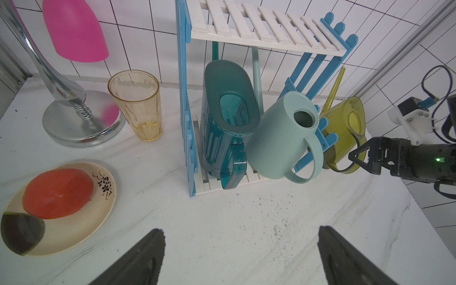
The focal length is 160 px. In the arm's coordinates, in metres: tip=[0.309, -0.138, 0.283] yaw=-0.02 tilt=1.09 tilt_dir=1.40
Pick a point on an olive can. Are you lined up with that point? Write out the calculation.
Olive can: pixel (342, 148)
Spot straight below the gripper: (195, 251)
Offset right in the image: about 0.313 m
Offset up in the image: about 0.197 m
Image right, in the arm's axes = (cos(yaw), sin(yaw)) = (cos(-0.02), sin(-0.02)) = (1.000, -0.020)
Image up, in the arm's axes = (-sin(yaw), cos(yaw)) = (0.020, 1.000)
Move = offset right * image right + offset up * image up = 0.313 * (1.000, -0.020) + 0.197 * (0.020, 1.000) = (0.317, 0.191) m
Target = tip + move = (0.309, -0.138) + (0.317, 0.191) = (0.626, 0.053) m
Length of the move = sqrt(0.317^2 + 0.191^2) = 0.370 m
Lined up (within 0.02 m)? 0.370 >= 0.02, so no
